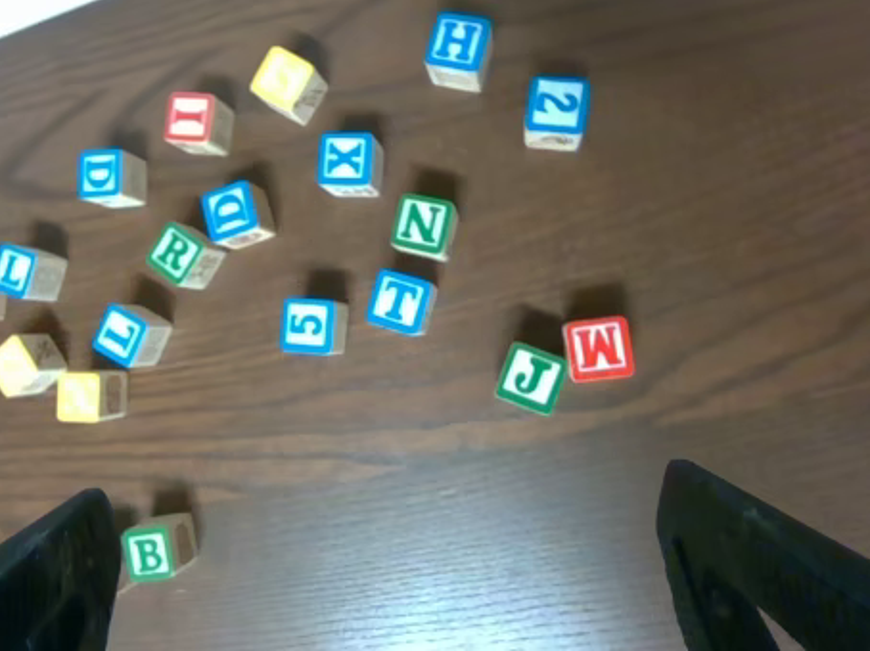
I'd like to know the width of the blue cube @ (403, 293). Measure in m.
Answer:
0.032 m
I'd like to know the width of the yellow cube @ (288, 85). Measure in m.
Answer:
0.041 m
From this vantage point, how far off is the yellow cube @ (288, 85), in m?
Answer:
0.361 m
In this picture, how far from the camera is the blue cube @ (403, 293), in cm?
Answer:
33.8 cm
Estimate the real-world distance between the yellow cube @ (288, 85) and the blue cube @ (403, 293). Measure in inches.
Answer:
5.5 in
